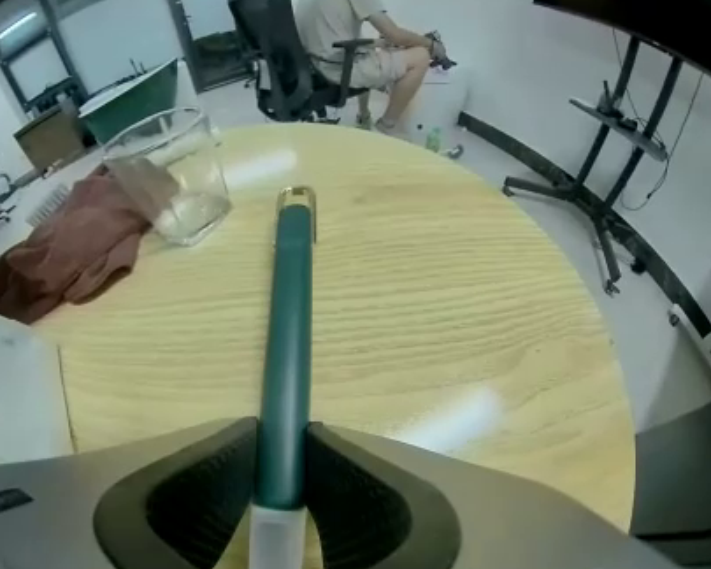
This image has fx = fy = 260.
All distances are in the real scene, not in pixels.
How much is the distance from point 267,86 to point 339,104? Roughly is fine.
The distance separating point 267,86 and point 339,104 is roughly 0.5 metres.

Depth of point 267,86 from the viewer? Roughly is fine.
The distance from the camera to point 267,86 is 1.5 metres.

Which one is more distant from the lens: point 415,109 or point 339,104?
Between point 415,109 and point 339,104, the greater distance from the camera belongs to point 415,109.

